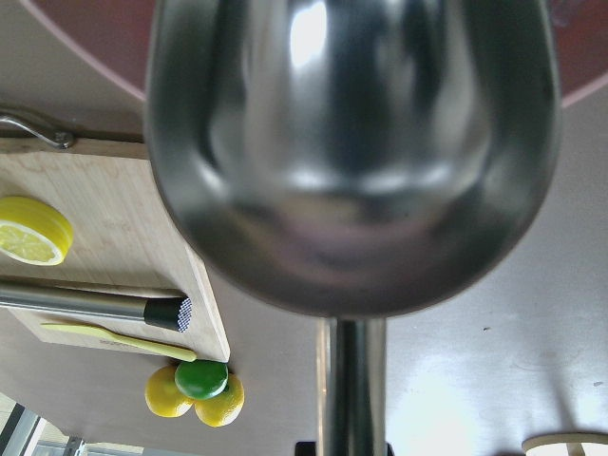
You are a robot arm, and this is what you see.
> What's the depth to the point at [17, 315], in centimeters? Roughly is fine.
roughly 49 centimeters
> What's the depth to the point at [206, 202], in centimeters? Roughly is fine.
roughly 12 centimeters
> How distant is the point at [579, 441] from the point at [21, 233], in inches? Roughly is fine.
roughly 30 inches
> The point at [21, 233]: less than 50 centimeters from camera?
yes
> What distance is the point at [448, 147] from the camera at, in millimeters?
roughly 113 millimeters
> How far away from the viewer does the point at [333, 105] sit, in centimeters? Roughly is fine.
roughly 11 centimeters
